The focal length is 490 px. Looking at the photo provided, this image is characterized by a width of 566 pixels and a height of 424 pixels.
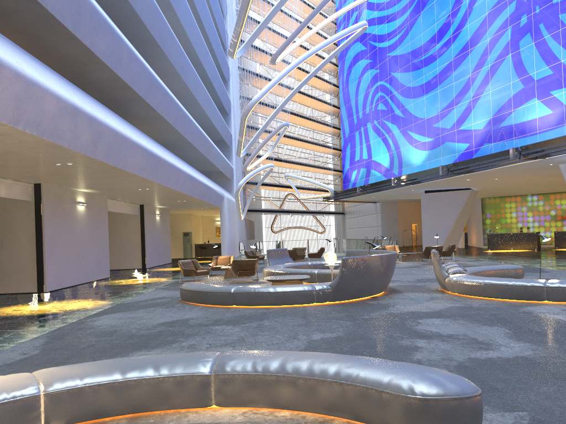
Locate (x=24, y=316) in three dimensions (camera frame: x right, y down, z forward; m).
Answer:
(-5.52, 1.87, 10.47)

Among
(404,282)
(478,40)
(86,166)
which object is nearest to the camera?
(86,166)

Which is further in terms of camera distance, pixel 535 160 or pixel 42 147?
pixel 535 160

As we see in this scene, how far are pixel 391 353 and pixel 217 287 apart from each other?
215 inches

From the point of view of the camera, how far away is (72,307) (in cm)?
1152

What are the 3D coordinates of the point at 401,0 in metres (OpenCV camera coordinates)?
(7.55, -14.54, 31.21)

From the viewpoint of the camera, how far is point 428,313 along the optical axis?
8738 millimetres

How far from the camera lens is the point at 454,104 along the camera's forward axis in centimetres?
2640

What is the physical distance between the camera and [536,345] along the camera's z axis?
6141 millimetres

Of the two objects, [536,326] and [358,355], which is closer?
[358,355]

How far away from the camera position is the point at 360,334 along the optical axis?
7.18 meters

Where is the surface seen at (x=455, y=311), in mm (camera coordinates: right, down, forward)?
(3122, 1501, 8855)

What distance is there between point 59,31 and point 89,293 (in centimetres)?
720

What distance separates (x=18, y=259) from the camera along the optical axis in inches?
605

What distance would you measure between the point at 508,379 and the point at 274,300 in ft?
19.3

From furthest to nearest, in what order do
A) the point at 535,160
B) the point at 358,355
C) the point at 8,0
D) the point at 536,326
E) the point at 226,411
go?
the point at 535,160
the point at 8,0
the point at 536,326
the point at 358,355
the point at 226,411

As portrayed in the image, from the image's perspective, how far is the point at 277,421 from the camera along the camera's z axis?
3.96m

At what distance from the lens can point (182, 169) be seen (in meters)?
19.3

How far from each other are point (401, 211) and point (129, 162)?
3587 centimetres

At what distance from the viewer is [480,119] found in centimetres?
2445

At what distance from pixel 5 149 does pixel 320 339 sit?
24.5ft

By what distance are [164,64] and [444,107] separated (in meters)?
15.3

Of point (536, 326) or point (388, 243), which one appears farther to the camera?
point (388, 243)
